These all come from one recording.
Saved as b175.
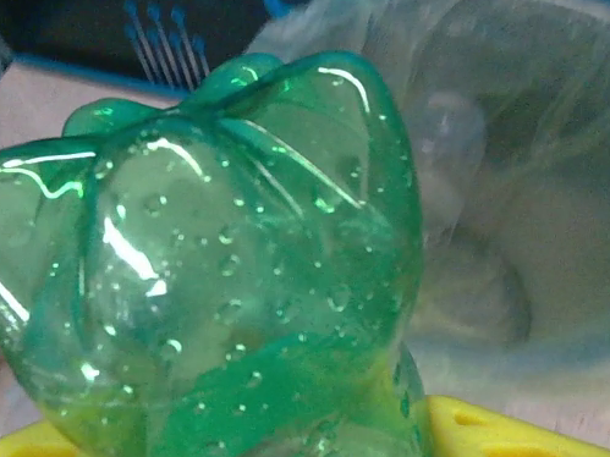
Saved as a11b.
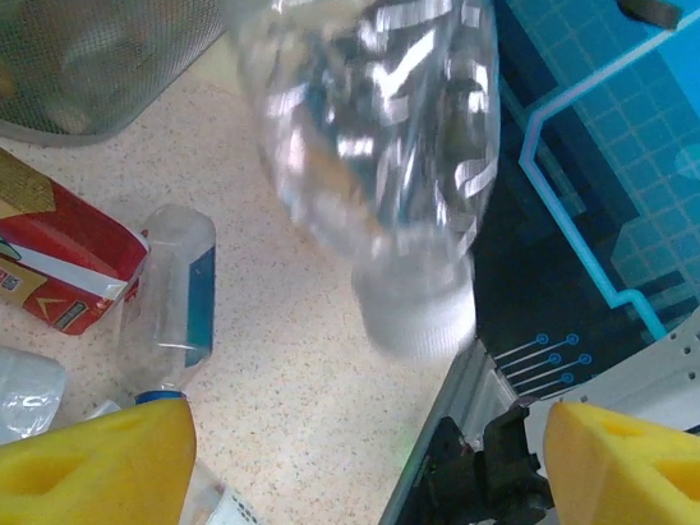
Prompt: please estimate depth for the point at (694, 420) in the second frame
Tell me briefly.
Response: About 34.5 centimeters.

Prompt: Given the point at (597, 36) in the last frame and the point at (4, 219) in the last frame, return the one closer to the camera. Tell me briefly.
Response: Looks like the point at (4, 219) in the last frame.

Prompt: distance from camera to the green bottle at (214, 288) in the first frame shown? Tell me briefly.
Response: About 5.9 centimeters from the camera.

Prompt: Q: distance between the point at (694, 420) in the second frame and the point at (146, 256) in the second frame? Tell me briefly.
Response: Looks like 39.1 centimeters.

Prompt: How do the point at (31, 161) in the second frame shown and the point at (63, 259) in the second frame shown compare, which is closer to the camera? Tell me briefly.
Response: I'd say the point at (63, 259) in the second frame shown.

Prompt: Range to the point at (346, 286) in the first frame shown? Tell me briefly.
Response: It's roughly 6.5 centimeters from the lens.

